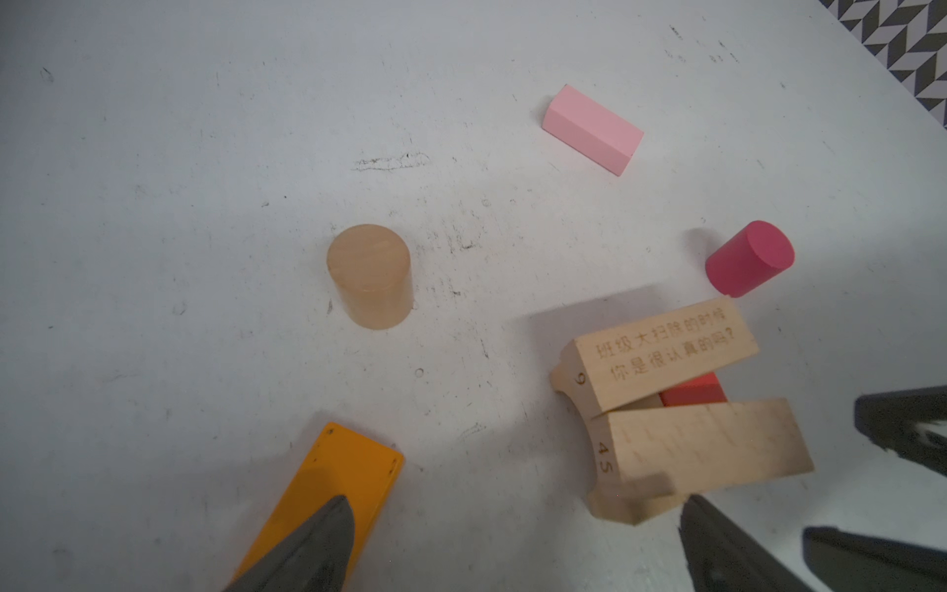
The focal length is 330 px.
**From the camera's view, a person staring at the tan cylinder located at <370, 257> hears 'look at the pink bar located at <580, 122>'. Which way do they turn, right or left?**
right

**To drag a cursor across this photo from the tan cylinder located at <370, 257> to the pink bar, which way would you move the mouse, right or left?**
right

